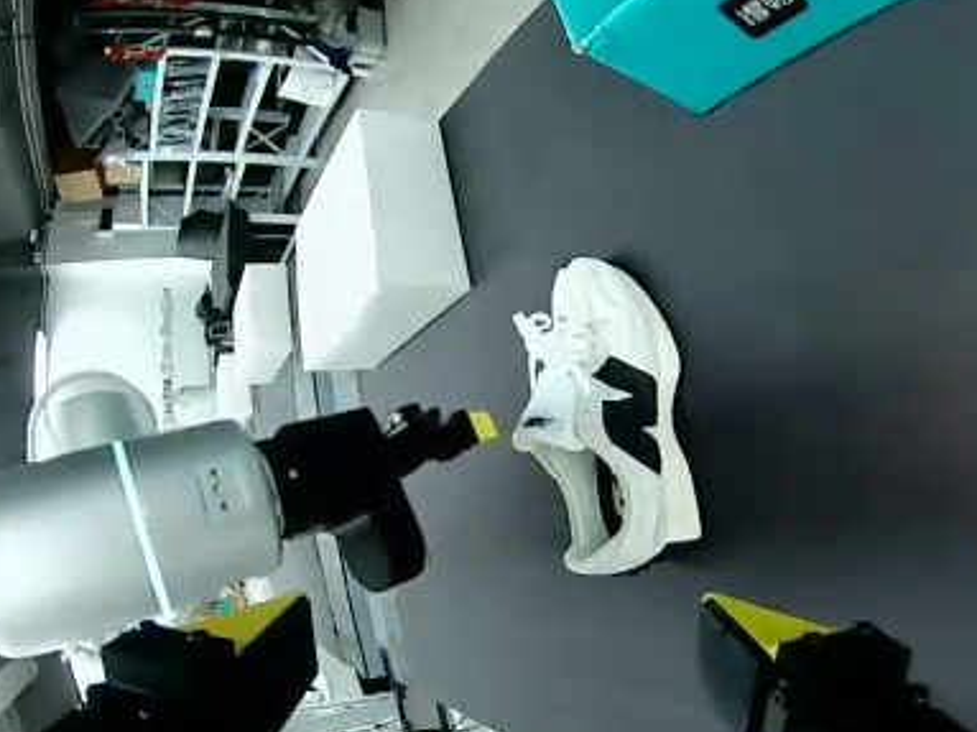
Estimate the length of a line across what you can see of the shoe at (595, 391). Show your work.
Actual span: about 28.4 cm
Opposite edges: (578, 258), (618, 572)
Span in pixels = sqrt((618 - 578)^2 + (572 - 258)^2) = 317 px
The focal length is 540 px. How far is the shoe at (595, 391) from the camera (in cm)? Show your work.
Depth = focal length * actual span / span in pixels = 540 * 28.4 / 317 = 48.4 cm
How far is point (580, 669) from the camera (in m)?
0.598
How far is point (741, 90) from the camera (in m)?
0.371
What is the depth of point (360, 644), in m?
1.326
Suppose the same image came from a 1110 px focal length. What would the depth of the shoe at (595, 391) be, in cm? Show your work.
Depth = focal length * actual span / span in pixels = 1110 * 28.4 / 317 = 99.4 cm
